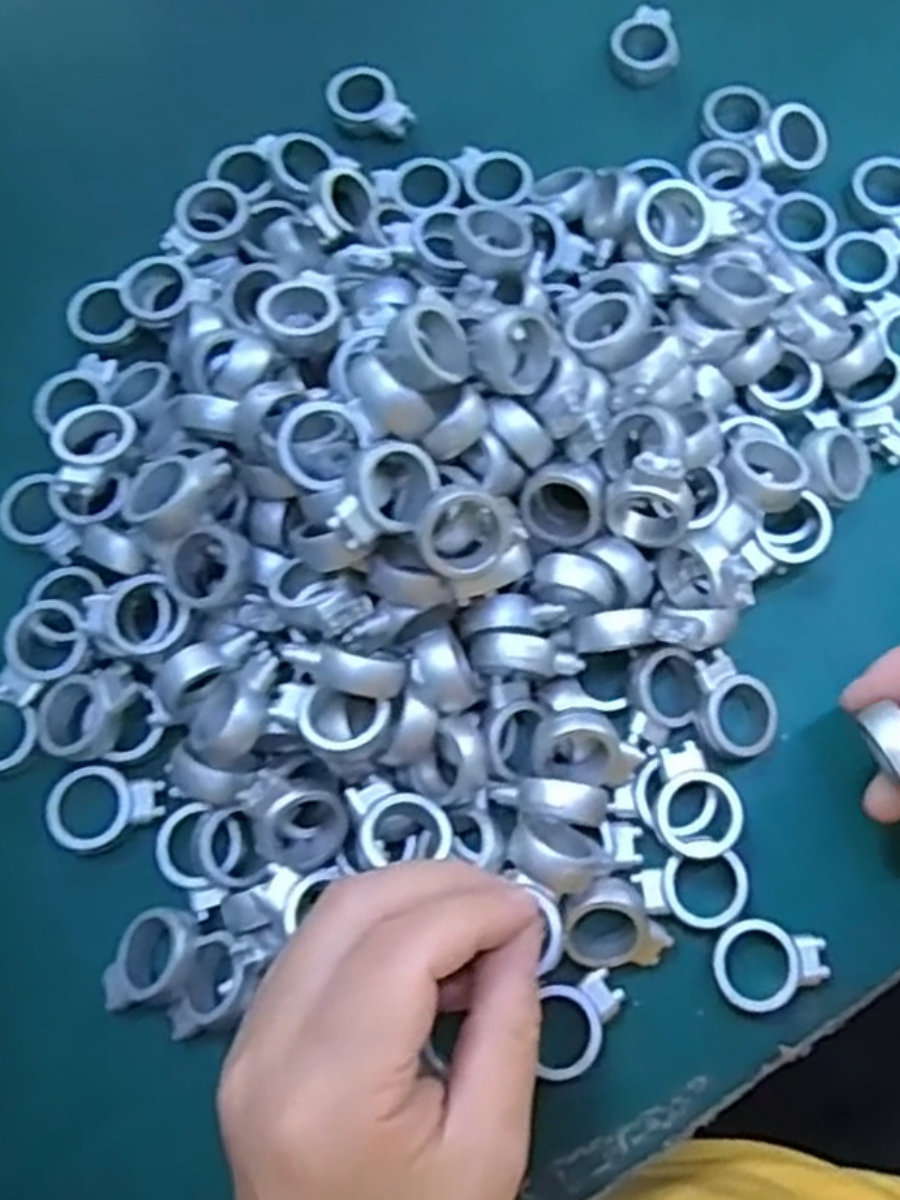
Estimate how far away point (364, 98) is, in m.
0.383
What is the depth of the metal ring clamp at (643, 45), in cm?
39.9
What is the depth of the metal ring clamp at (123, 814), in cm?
30.9
